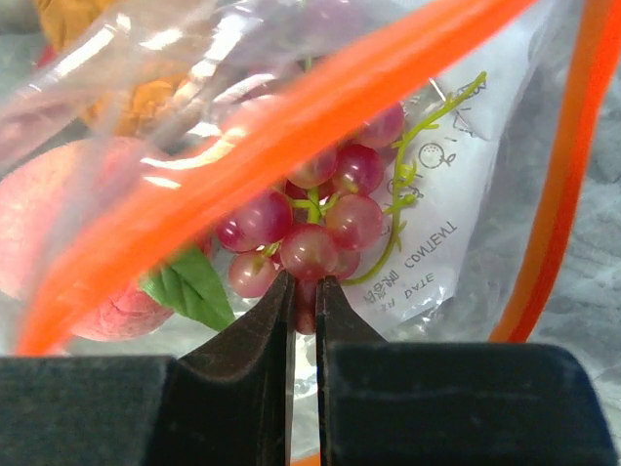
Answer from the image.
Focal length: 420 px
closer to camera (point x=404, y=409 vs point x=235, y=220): Point x=404, y=409.
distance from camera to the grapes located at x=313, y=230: 131 mm.
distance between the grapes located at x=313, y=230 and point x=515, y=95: 79 mm.
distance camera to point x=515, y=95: 135 mm.
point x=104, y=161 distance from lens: 135 mm.
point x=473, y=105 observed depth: 138 mm.
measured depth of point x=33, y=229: 136 mm.
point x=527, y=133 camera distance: 138 mm.
